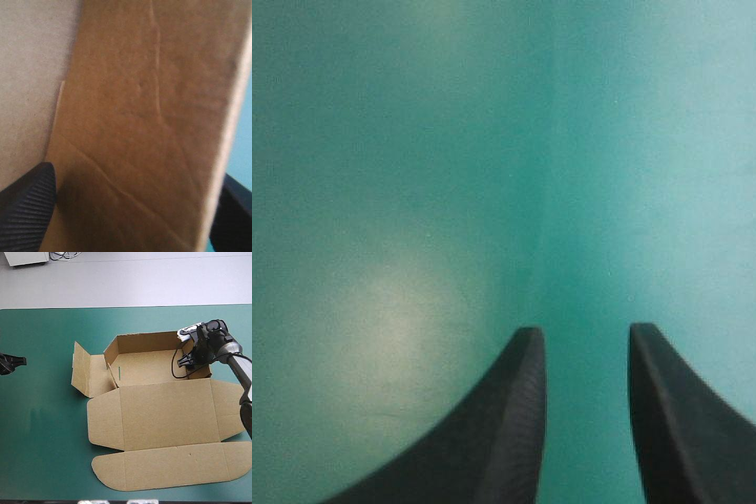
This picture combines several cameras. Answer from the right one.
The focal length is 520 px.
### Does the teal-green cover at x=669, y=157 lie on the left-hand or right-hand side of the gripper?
Right

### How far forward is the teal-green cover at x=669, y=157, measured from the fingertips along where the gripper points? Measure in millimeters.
155 mm

